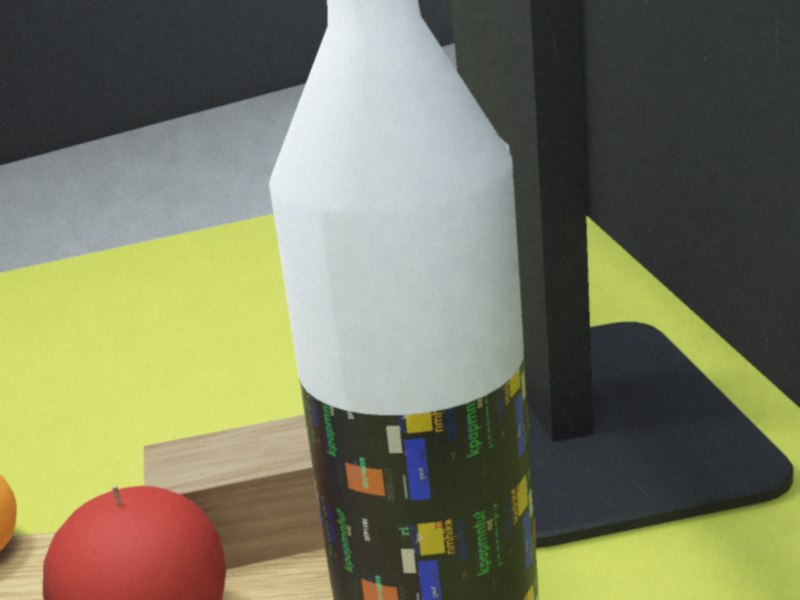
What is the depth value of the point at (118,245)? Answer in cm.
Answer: 286.3 cm
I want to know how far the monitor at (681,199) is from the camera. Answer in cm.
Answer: 47.2 cm
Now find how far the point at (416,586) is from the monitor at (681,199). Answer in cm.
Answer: 19.4 cm
